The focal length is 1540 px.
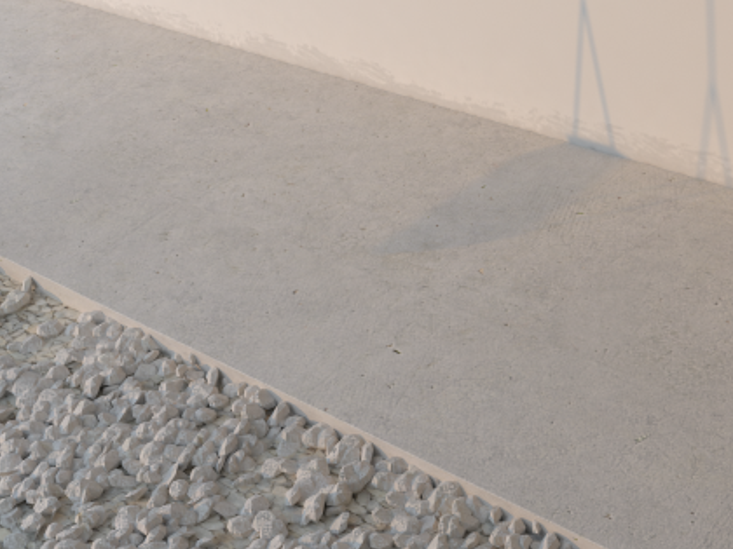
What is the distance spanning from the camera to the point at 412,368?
296cm

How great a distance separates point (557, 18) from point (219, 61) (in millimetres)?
1224

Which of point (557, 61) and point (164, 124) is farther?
point (164, 124)

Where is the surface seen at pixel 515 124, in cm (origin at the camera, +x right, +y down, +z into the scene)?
(36, -36, 375)

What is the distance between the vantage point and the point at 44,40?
4707 millimetres

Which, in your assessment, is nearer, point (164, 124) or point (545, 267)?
point (545, 267)

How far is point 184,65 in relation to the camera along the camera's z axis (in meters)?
4.39

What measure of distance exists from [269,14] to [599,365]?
69.9 inches

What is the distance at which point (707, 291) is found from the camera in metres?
3.03

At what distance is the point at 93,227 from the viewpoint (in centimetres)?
364

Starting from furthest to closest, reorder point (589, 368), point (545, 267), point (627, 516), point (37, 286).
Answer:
point (37, 286), point (545, 267), point (589, 368), point (627, 516)

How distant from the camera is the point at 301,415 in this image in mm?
2946

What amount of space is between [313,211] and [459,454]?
100 centimetres

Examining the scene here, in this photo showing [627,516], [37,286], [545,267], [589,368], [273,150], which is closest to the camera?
[627,516]

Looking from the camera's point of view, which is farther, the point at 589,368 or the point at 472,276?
the point at 472,276

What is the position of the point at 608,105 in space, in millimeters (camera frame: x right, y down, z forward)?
(550, -384, 3506)

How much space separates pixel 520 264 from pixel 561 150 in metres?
0.50

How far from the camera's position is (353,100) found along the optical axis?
4.03 meters

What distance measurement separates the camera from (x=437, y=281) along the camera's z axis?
10.5 feet

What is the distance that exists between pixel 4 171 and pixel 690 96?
175 centimetres

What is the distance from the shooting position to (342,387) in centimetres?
294

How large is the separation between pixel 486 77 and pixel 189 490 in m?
1.43

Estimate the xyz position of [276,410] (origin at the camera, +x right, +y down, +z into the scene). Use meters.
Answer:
(-0.17, 0.26, 2.93)
